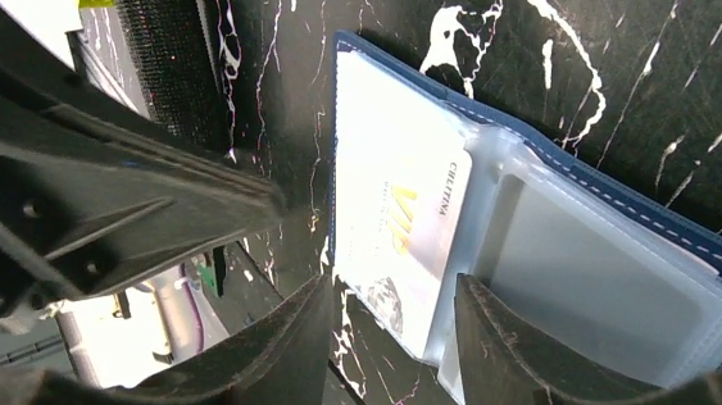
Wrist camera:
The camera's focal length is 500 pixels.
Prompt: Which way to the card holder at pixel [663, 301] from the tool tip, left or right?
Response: right

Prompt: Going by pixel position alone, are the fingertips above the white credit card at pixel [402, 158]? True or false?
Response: false

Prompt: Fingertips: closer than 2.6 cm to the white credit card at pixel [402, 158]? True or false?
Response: false

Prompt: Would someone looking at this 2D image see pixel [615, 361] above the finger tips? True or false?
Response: false

